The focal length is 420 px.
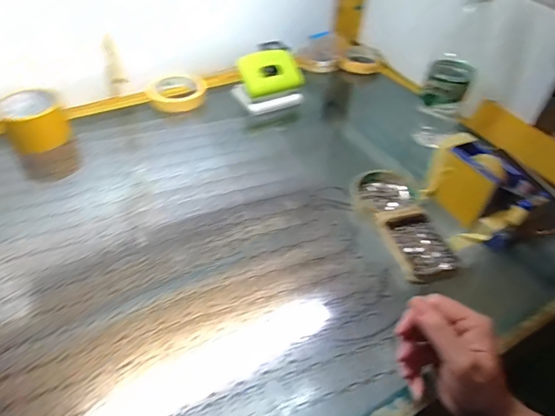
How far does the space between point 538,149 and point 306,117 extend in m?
0.55

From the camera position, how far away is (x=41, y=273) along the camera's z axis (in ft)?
1.48

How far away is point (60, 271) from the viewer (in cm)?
45.1

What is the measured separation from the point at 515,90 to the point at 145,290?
0.57m

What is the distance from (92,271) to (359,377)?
299mm

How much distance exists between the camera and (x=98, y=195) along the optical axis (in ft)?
1.77

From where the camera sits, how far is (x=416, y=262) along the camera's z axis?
1.562 ft

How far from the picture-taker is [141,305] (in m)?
0.42

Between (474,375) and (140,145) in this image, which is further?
(140,145)

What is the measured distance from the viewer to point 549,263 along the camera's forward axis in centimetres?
68.9

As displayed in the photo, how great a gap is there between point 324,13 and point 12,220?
698mm

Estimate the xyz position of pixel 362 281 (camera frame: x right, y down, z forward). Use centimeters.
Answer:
(9.4, 8.3, 46.4)

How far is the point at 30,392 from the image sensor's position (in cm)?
35.8

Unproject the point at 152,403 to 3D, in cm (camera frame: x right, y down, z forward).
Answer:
(-18.4, 28.8, 61.2)

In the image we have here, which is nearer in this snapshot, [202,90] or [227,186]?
[227,186]

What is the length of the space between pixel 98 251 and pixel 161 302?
0.11 m

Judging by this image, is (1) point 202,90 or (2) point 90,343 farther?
(1) point 202,90

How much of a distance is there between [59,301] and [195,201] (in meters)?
0.19

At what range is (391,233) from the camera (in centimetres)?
50.3

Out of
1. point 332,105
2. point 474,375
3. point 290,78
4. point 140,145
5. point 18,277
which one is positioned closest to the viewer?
point 474,375

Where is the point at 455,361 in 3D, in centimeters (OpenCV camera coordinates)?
(13.6, 11.8, 31.8)

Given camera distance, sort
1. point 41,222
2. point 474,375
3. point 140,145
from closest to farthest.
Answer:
1. point 474,375
2. point 41,222
3. point 140,145

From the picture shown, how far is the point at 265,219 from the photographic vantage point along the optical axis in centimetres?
51.9
